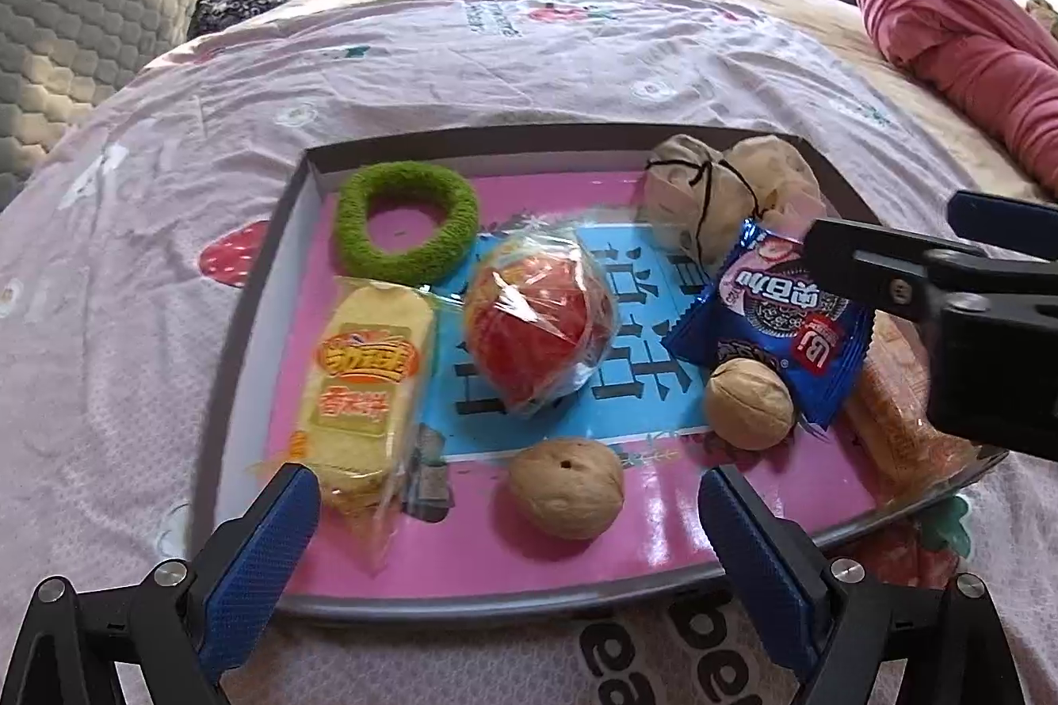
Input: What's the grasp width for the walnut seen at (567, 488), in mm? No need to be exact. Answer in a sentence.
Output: From the image, the width of the walnut seen at (567, 488) is estimated at 34 millimetres.
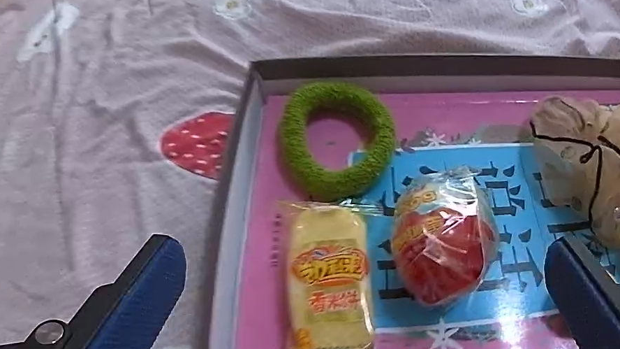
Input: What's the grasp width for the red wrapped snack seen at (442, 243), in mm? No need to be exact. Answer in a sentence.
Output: From the image, the width of the red wrapped snack seen at (442, 243) is estimated at 48 millimetres.
